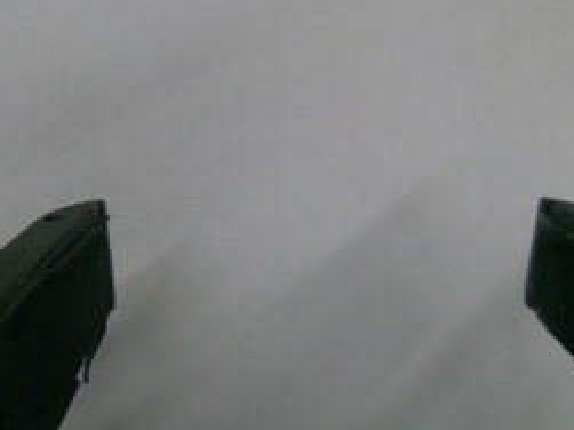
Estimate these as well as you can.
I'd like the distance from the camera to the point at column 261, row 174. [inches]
5.2 in
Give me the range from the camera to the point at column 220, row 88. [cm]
14.3 cm
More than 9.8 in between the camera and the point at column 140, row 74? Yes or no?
no
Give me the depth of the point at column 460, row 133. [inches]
5.7 in
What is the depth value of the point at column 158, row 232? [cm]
12.4 cm
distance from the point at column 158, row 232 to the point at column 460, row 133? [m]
0.089 m
